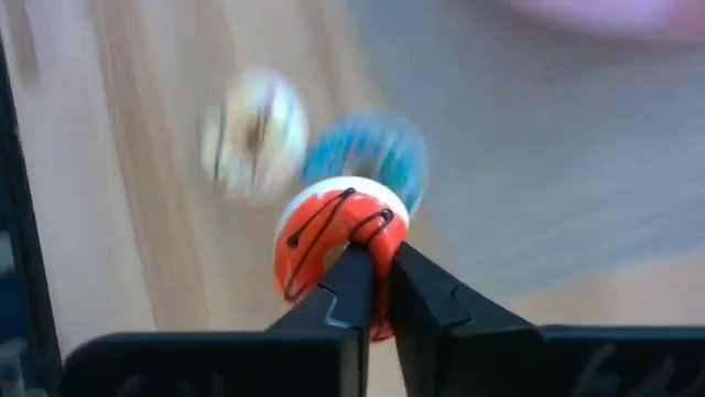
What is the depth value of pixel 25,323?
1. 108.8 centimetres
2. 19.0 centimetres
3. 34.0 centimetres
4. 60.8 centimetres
2. 19.0 centimetres
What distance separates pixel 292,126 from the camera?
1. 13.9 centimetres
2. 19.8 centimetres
1. 13.9 centimetres
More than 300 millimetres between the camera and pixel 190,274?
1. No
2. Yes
1. No
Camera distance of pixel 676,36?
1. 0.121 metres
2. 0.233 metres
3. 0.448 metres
1. 0.121 metres
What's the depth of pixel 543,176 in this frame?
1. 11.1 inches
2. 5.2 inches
2. 5.2 inches
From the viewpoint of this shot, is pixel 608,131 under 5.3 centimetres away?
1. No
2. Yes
1. No
